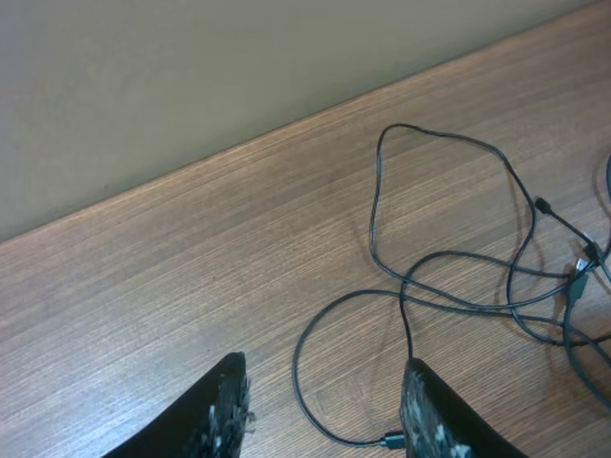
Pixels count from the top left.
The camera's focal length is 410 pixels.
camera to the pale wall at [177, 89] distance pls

about 405 millimetres

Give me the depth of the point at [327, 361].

about 366 millimetres

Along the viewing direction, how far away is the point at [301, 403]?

about 352 millimetres

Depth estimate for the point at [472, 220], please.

about 408 millimetres

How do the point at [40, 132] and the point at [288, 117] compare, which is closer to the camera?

the point at [40, 132]

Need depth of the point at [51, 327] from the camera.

about 412 millimetres

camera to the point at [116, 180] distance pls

about 468 millimetres

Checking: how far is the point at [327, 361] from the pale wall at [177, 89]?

about 293 millimetres

